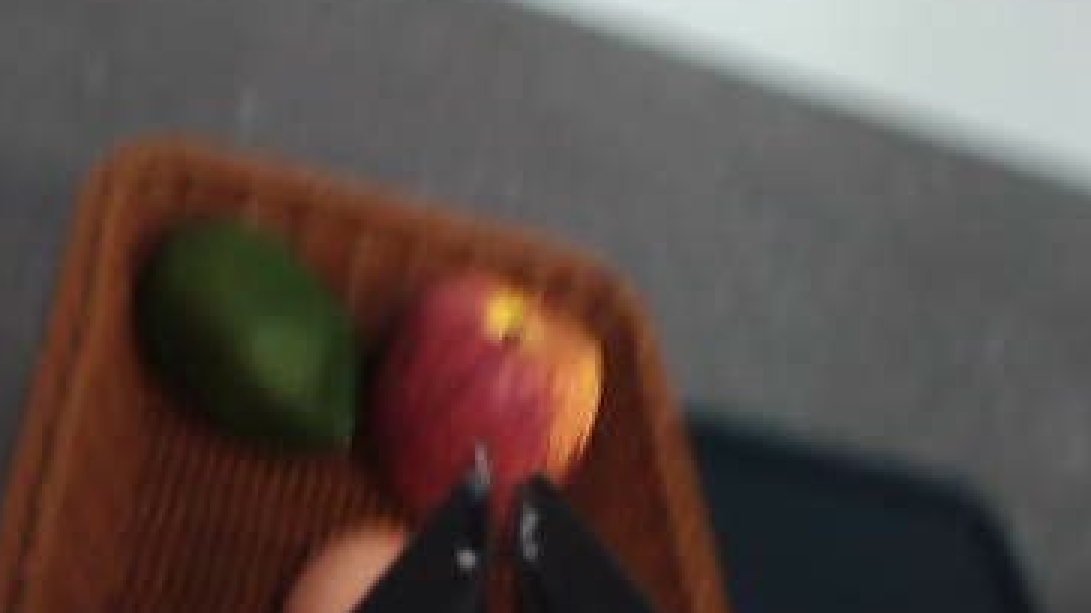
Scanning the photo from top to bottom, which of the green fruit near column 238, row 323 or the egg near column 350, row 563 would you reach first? the green fruit
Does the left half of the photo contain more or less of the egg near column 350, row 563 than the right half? more
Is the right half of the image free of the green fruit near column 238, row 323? yes
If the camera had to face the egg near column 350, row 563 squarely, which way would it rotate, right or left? left
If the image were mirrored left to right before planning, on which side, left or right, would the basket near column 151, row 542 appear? right
